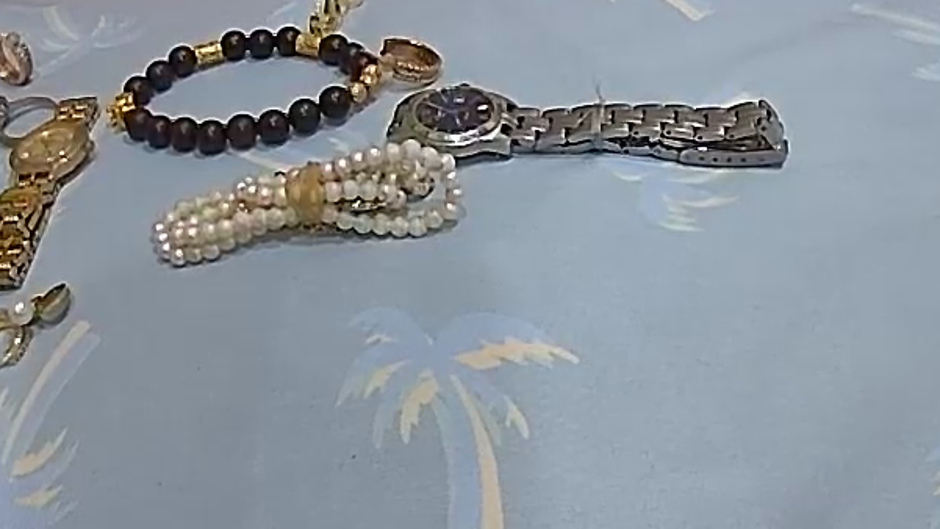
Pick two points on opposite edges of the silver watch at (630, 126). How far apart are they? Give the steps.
Real size ≈ 9.1 cm
Opposite edges: (391, 119), (782, 131)
Apparent size = √((782 − 391)² + (131 − 119)²) = 391 px
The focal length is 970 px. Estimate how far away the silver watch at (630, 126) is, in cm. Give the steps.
Depth = focal length × real size ÷ apparent size = 970 × 9.1 ÷ 391 = 22.6 cm
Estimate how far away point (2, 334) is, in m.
0.182
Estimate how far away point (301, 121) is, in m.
0.226
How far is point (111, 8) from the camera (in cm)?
28.4
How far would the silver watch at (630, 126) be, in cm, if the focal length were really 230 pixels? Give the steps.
Depth = focal length × real size ÷ apparent size = 230 × 9.1 ÷ 391 = 5.4 cm
